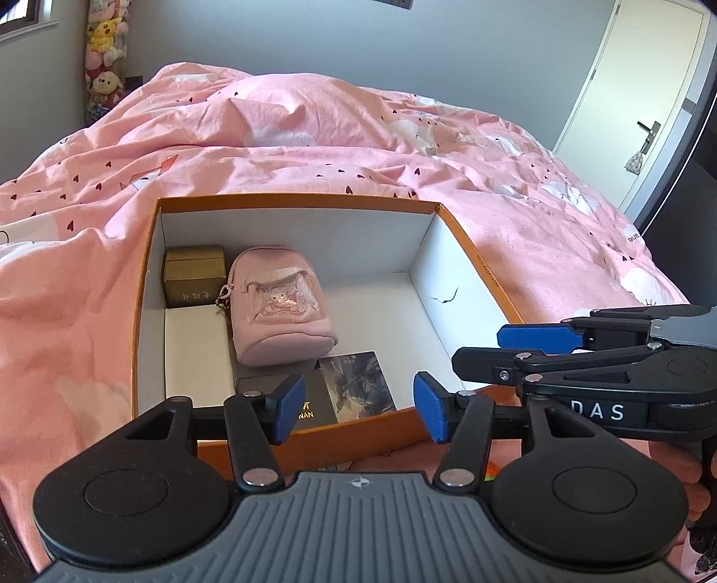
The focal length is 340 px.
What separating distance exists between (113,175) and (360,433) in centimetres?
49.6

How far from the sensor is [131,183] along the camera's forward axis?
15.79 inches

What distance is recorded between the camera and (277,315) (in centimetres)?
27.2

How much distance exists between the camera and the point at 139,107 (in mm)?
565

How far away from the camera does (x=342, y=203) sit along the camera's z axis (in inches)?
12.52

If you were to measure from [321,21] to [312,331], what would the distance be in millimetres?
1884

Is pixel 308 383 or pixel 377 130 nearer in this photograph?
pixel 308 383

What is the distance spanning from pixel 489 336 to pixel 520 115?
2320 mm

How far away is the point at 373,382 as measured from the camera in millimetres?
293

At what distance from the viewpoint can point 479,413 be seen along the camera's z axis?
0.09 m

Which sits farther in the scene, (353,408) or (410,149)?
(410,149)

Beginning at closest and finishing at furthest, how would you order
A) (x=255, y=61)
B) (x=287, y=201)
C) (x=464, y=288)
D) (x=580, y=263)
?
(x=287, y=201) < (x=464, y=288) < (x=580, y=263) < (x=255, y=61)

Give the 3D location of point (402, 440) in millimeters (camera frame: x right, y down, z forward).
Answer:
(34, 113, 249)

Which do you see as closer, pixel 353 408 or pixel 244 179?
pixel 353 408

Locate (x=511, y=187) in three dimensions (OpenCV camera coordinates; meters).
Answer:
(0.362, -0.266, 0.706)

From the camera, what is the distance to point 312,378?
0.884ft

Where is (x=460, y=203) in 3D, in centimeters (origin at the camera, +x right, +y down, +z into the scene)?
(14.3, -13.6, 44.9)

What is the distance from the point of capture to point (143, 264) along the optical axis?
0.19 meters

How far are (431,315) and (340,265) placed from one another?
122 mm

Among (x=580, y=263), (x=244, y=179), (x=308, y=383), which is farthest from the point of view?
(x=244, y=179)

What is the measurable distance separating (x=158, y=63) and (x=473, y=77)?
1.91 m

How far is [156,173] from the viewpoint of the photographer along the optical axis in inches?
16.70

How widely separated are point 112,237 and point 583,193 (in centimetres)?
120.4
